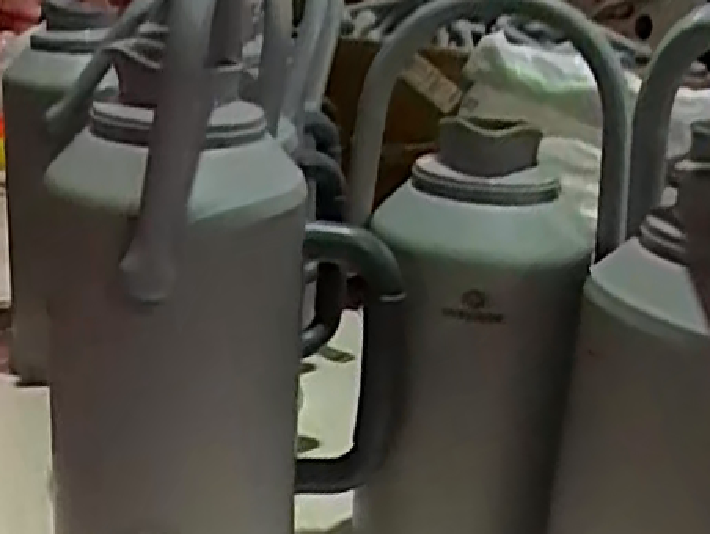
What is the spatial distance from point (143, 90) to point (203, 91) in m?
0.032

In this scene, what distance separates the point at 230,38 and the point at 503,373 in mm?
279

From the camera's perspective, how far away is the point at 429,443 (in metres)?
0.686

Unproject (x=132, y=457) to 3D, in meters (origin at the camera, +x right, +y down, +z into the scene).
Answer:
(-0.143, 0.123, 0.641)

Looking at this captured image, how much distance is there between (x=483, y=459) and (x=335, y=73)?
503mm

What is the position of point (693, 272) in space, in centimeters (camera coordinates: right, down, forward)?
(18.0, 0.3, 52.5)

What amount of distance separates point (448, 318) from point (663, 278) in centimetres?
14.1

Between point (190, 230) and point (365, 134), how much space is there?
0.633 ft

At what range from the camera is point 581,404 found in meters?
0.598

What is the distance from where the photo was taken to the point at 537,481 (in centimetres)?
70.0

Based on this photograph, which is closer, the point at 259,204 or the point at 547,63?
the point at 259,204

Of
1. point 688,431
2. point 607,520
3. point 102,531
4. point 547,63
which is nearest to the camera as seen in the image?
point 688,431

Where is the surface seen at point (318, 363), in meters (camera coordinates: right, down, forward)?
(-0.040, 0.106, 1.087)

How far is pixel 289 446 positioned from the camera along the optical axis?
25.52 inches

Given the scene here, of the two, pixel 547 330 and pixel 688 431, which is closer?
pixel 688 431

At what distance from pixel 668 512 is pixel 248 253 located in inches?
10.93

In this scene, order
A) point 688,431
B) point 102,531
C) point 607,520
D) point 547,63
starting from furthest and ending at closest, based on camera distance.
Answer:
point 547,63 → point 102,531 → point 607,520 → point 688,431

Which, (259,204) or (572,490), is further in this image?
(572,490)

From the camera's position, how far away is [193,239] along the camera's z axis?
53.9 cm

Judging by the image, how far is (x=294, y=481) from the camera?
2.180ft

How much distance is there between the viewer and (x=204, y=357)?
23.25 inches

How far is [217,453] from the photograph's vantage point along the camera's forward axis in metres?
0.635

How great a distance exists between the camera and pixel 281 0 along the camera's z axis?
0.806m
